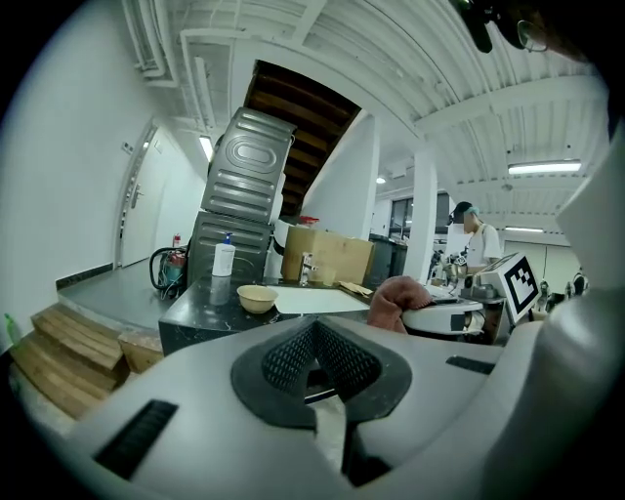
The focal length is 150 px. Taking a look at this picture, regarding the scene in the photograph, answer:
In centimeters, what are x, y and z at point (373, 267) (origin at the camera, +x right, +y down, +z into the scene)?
(68.1, 23.2, 157.5)

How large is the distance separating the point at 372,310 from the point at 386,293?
2.9 cm

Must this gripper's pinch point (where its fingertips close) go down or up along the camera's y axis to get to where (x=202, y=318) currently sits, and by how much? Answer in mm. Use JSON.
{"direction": "down", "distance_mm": 111}

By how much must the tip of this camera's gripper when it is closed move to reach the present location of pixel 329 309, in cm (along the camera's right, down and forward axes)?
(5.5, 18.2, 41.6)

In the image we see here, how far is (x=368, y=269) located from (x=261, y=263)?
2.736 feet

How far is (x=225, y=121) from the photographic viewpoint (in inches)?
68.15

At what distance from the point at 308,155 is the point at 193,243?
6.294 feet

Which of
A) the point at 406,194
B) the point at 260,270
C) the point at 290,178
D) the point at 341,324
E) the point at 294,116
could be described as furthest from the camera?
the point at 406,194

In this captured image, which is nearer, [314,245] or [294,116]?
[314,245]

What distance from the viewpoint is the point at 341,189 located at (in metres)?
1.783

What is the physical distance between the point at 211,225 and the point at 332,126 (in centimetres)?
187.4

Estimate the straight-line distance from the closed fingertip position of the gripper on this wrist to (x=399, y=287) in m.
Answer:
0.112

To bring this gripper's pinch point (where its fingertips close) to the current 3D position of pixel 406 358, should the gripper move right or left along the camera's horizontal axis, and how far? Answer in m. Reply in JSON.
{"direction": "right", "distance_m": 0.031}

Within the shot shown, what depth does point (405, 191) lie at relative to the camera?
3970 mm

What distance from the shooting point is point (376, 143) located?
1.353 metres

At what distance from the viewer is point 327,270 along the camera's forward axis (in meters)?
0.906

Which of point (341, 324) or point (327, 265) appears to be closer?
point (341, 324)

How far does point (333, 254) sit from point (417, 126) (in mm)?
1978

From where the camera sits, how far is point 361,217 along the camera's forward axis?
1.380m

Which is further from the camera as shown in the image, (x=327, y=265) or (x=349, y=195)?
(x=349, y=195)

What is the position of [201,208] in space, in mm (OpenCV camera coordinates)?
(-718, -246, 806)

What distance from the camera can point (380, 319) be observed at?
16.3cm

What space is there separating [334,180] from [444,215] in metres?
3.643

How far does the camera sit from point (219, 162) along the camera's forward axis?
31.89 inches

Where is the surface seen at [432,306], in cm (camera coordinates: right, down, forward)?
(14.3, 7.2, 14.2)

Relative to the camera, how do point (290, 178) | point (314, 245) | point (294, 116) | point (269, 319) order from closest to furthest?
point (269, 319) → point (314, 245) → point (294, 116) → point (290, 178)

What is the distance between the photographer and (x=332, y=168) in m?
2.098
